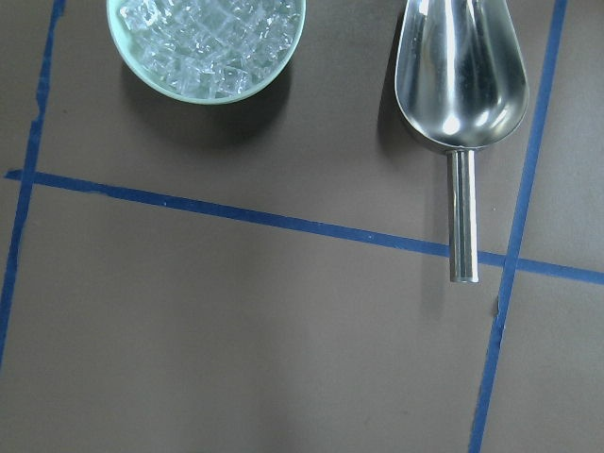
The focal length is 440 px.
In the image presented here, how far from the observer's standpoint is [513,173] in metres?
0.359

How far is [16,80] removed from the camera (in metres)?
0.350

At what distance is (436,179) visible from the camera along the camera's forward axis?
35.8 cm

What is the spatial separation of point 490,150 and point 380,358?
19.4 cm

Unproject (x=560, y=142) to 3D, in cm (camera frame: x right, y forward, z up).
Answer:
(21.2, 35.9, 6.8)

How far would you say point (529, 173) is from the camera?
0.360 metres

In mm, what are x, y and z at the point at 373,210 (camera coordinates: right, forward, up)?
(57, 358, 12)

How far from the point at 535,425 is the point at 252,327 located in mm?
251

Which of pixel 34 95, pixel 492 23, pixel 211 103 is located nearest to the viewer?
pixel 211 103

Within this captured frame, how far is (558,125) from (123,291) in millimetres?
382

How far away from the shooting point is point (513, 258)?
361 mm

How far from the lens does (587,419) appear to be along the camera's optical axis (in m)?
0.366

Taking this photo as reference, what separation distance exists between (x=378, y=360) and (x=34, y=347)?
28.3 centimetres

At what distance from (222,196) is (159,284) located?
88 millimetres

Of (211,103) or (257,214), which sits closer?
(211,103)

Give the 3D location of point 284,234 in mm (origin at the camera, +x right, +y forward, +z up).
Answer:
(-15, 357, -8)

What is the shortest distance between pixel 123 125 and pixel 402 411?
1.076 feet

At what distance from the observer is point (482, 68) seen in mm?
332

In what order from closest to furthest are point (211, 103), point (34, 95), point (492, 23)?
point (211, 103) < point (492, 23) < point (34, 95)

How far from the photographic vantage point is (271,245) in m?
0.357

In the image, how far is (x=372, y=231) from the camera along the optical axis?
35.8 centimetres

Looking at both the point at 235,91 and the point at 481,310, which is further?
the point at 481,310
